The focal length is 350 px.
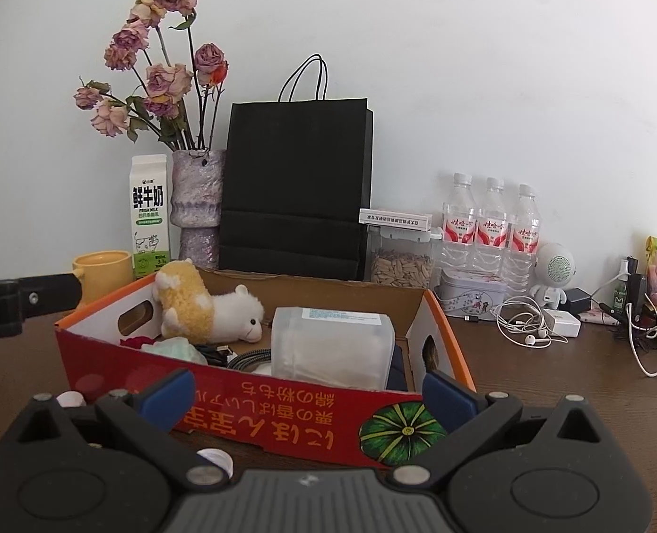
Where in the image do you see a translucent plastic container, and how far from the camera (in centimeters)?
(333,348), 22.9 centimeters

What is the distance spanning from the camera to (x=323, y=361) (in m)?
0.229

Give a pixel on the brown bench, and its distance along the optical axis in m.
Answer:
(546,388), 0.324 m

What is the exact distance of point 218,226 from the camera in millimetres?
644

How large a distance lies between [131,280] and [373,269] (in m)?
0.377

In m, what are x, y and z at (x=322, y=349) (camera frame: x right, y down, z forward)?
(-0.004, 0.055, 0.229)

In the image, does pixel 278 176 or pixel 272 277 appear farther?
pixel 278 176

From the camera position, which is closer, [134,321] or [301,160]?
[134,321]

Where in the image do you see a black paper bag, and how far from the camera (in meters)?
(295, 185), 0.574 meters

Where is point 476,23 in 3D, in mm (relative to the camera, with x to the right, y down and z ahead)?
(297, -483, 526)

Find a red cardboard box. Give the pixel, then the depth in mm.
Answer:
(262, 416), 214 mm

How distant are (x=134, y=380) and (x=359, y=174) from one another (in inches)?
17.02

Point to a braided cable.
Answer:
(250, 357)

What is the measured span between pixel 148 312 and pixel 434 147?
54.6 centimetres

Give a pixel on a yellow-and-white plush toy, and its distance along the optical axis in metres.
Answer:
[205, 310], 0.353 metres

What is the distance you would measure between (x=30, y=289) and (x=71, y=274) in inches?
1.20

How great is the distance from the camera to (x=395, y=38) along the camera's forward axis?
1.876 feet

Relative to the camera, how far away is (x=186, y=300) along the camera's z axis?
34.9 cm

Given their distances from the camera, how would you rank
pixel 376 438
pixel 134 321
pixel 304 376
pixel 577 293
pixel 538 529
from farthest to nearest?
pixel 577 293 > pixel 134 321 > pixel 304 376 > pixel 376 438 > pixel 538 529

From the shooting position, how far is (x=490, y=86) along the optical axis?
55.4 cm

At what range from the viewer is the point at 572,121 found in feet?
1.722

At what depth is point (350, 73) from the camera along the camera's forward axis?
2.001 feet

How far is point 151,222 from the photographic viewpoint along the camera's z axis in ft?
1.949
